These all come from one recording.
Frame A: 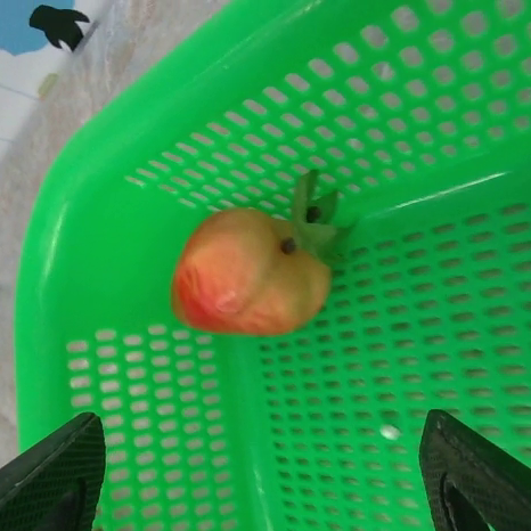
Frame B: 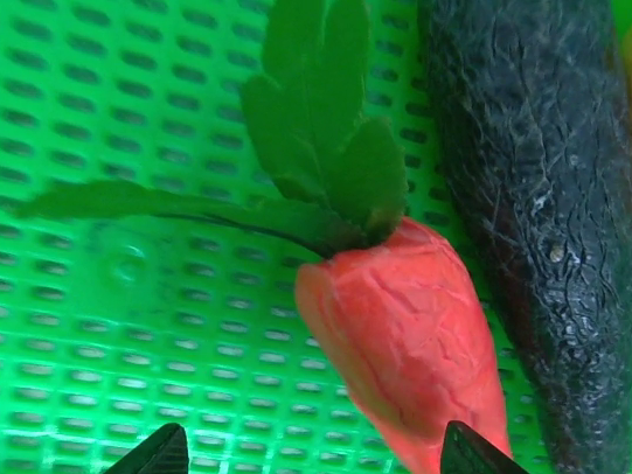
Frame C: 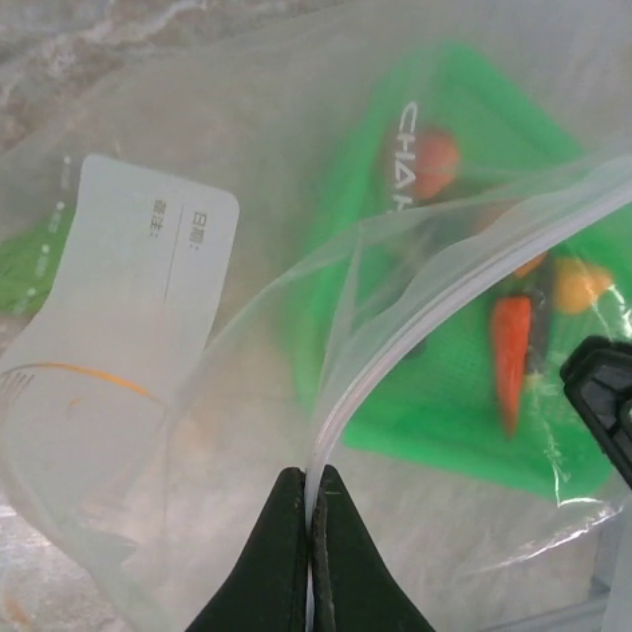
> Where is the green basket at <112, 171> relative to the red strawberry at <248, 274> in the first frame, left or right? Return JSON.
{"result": "left"}
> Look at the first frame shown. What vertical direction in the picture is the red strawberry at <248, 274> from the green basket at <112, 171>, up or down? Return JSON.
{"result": "down"}
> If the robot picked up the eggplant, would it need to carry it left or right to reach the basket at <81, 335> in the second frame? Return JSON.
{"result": "left"}
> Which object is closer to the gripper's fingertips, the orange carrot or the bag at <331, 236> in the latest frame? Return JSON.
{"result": "bag"}
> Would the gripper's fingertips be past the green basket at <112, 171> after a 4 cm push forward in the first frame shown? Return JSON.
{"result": false}
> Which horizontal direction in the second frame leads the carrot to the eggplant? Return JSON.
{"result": "right"}
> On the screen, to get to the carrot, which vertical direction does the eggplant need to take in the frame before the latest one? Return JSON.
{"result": "down"}
